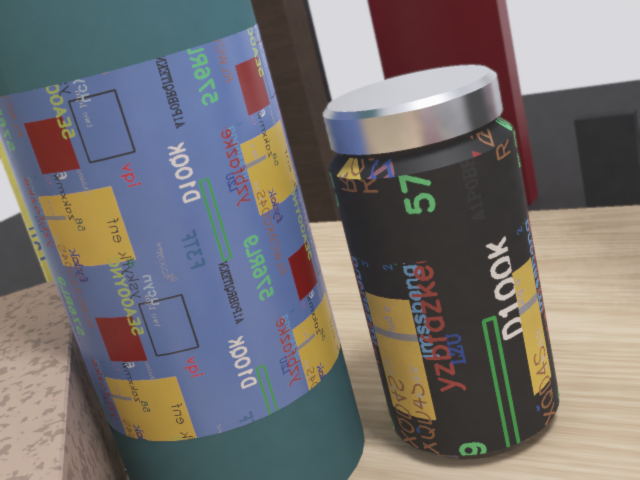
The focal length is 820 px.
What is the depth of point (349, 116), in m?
0.247
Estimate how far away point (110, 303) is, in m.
0.246
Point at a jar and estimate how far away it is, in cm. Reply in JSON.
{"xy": [444, 259], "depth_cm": 24.9}
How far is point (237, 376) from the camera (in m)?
0.254
